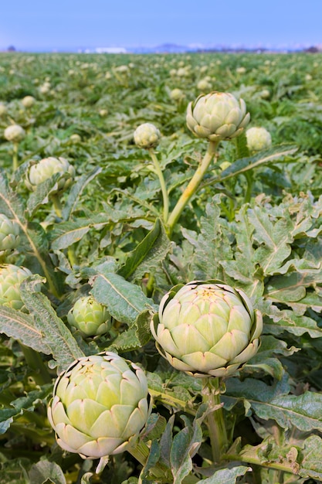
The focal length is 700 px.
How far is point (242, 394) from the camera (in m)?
0.777
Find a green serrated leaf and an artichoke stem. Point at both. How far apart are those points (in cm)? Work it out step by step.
Green serrated leaf: at (49, 325), depth: about 74.8 cm
Artichoke stem: at (192, 185), depth: about 97.9 cm
Offset across the image: about 23.4 cm
Depth offset = 97.9 - 74.8 = 23.1 cm
Distance = sqrt(offset across the image^2 + depth offset^2) = sqrt(23.4^2 + 23.1^2) = 32.9 cm
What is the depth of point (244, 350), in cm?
66.5
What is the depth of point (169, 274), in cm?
86.3
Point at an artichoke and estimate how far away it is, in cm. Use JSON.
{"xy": [207, 328], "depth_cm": 66.3}
